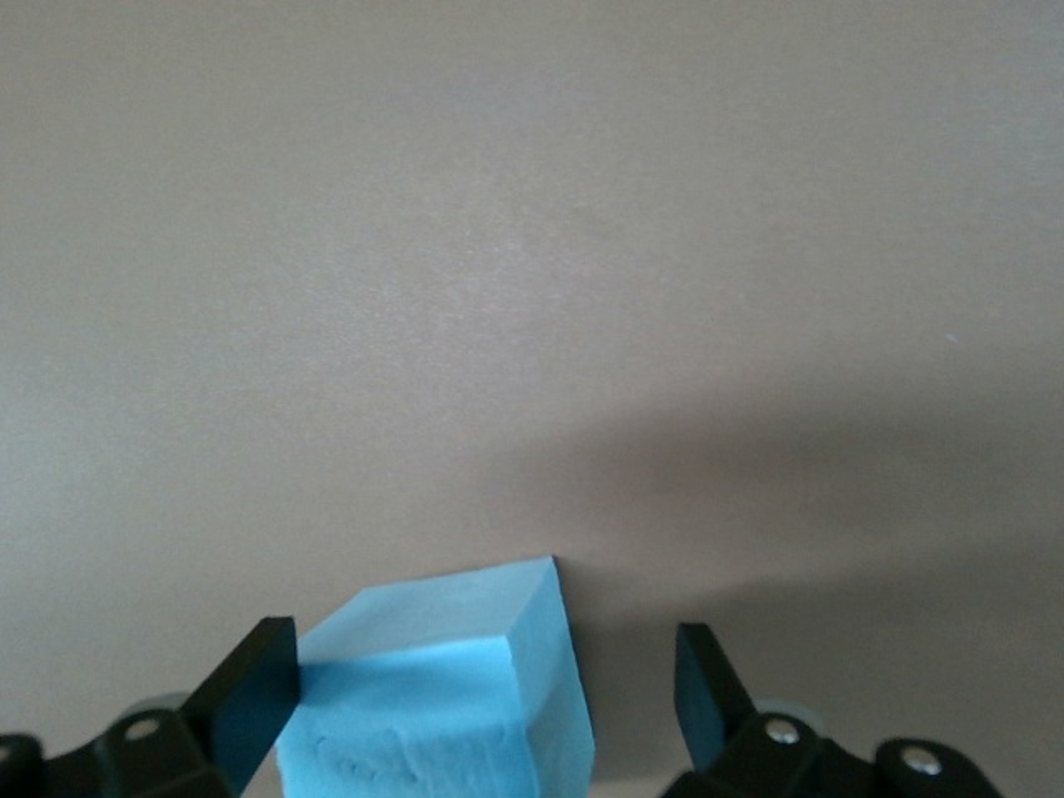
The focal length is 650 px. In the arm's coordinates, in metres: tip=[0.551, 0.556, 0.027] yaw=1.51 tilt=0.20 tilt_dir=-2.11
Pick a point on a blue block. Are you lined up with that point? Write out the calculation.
Blue block: at (441, 682)
Going straight down, the gripper lands at: (493, 635)
Error right in the image ≈ -0.004 m
Error up in the image ≈ 0.002 m
Image right, in the arm's axes = (cos(yaw), sin(yaw)) = (cos(1.51), sin(1.51)) = (0.061, 0.998)
Image up, in the arm's axes = (-sin(yaw), cos(yaw)) = (-0.998, 0.061)
Move = error right × image right + error up × image up = -0.004 × (0.061, 0.998) + 0.002 × (-0.998, 0.061) = (-0.002, -0.004) m
Goal = tip + move = (0.551, 0.556) + (-0.002, -0.004) = (0.549, 0.552) m
Length of the move = √((-0.002)² + (-0.004)²) = 0.004 m
Lined up (within 0.02 m)? 0.004 < 0.02, so yes
